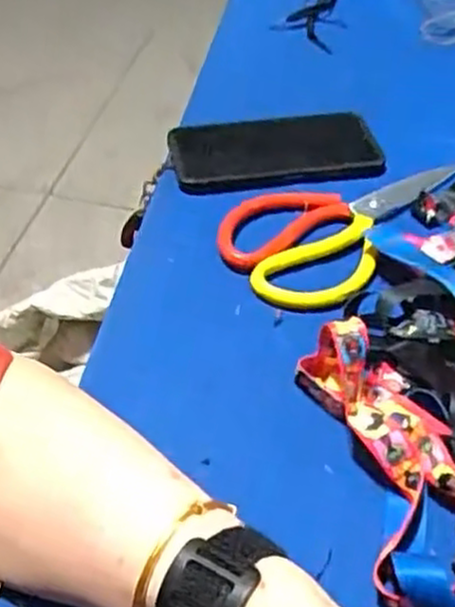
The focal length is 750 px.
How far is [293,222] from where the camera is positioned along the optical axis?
1.851ft

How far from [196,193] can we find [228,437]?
194 millimetres

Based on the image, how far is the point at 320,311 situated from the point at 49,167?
1707 mm

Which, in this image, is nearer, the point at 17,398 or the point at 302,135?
the point at 17,398

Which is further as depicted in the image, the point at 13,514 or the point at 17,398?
the point at 17,398

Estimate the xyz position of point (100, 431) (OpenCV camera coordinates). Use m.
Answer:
(-0.062, 0.062, 0.359)

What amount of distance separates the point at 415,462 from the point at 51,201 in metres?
1.476

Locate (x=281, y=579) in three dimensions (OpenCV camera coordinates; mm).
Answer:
(20, 104, 282)

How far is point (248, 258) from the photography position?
1.720ft

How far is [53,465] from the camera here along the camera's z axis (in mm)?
349

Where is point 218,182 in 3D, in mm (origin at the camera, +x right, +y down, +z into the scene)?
(-8, -94, 590)

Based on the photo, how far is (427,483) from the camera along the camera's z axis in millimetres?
407

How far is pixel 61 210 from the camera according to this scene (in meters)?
1.742

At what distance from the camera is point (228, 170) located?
60.3 cm

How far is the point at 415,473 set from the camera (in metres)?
0.408

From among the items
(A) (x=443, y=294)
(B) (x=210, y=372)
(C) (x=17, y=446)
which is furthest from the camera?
(B) (x=210, y=372)

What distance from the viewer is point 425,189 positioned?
0.590 meters

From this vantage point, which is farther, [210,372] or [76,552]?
[210,372]

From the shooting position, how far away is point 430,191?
0.586 metres

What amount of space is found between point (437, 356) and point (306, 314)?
0.275ft

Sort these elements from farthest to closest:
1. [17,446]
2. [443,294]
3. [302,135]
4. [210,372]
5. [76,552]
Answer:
1. [302,135]
2. [210,372]
3. [443,294]
4. [17,446]
5. [76,552]

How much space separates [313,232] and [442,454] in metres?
0.201

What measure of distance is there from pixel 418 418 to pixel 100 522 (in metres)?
0.186
